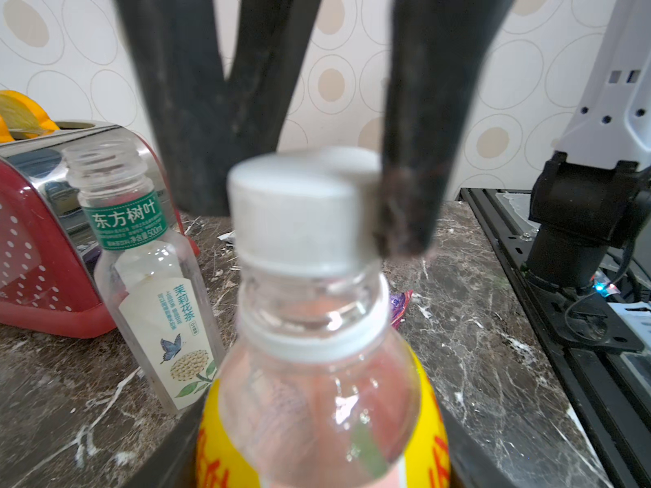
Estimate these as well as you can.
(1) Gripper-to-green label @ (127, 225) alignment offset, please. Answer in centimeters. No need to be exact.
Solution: 11 cm left, 2 cm up
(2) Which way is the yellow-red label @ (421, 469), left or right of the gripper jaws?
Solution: right
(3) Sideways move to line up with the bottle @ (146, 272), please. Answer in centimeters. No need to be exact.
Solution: 11 cm left
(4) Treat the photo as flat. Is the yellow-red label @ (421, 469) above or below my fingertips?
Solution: below
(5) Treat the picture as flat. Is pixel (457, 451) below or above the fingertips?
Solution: below
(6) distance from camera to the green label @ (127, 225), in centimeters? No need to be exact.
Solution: roughly 17 cm
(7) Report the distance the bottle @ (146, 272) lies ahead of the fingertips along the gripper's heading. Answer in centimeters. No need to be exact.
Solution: roughly 9 cm
